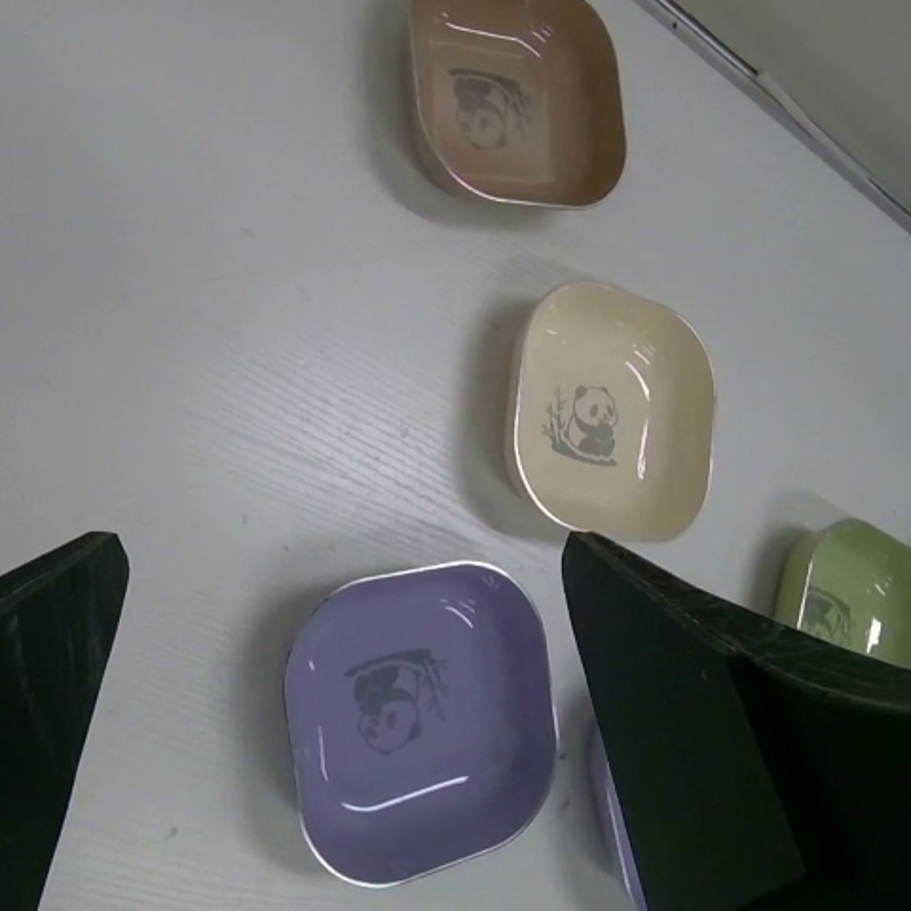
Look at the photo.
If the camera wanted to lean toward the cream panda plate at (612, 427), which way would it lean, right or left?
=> right
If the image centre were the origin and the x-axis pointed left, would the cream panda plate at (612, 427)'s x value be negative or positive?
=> negative
